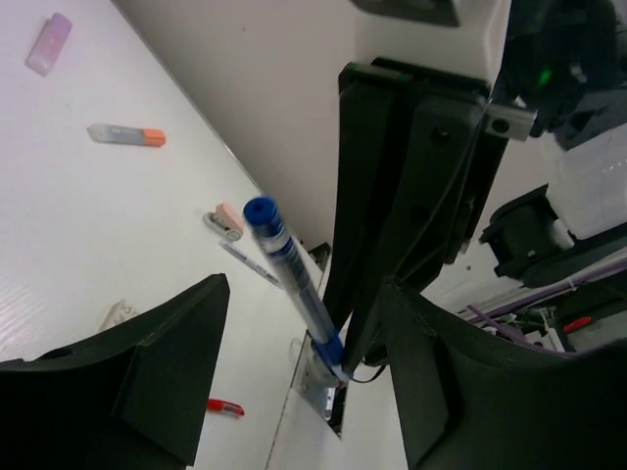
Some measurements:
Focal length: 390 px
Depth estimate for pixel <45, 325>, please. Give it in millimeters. About 334 mm.
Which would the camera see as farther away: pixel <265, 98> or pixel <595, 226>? Pixel <265, 98>.
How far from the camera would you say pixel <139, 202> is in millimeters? About 496 mm.
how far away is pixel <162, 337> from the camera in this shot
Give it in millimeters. About 89 mm.
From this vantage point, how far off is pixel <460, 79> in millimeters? About 146 mm.
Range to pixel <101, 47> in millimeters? About 581 mm.
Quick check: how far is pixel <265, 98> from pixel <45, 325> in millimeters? About 589 mm.
